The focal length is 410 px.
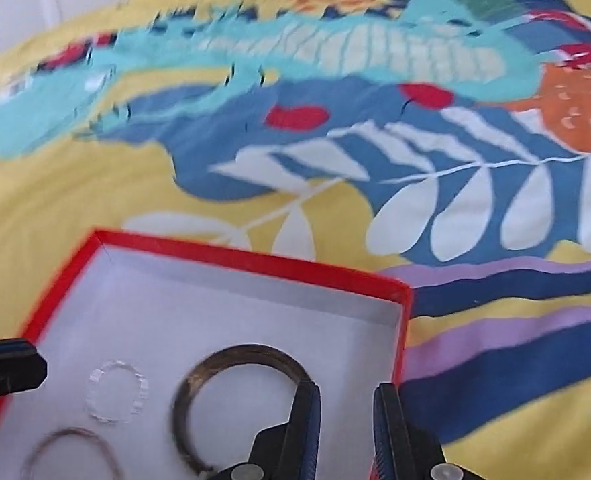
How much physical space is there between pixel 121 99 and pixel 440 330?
45.8cm

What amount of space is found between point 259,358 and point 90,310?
12.4 cm

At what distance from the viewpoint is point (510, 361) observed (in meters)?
0.179

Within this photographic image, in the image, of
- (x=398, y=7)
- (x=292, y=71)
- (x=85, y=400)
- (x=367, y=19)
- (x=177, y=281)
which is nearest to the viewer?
(x=85, y=400)

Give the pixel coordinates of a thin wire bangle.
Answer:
[68, 476]

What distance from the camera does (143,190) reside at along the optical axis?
1.053 feet

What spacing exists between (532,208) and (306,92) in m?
0.261

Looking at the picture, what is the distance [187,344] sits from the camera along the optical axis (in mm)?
225

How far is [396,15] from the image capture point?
647 millimetres

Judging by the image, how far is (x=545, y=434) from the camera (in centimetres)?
15.9

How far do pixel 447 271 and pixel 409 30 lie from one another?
0.502m

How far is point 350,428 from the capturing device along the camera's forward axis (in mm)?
180

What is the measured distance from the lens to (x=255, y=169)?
0.309 metres

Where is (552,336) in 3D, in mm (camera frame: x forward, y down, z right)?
(186, 49, 137)

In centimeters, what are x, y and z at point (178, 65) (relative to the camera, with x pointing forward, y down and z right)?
(52.3, -24.3, -16.5)

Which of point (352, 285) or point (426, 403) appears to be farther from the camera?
point (352, 285)

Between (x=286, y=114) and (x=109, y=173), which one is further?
(x=286, y=114)

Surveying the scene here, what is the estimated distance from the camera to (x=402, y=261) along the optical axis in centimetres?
24.5
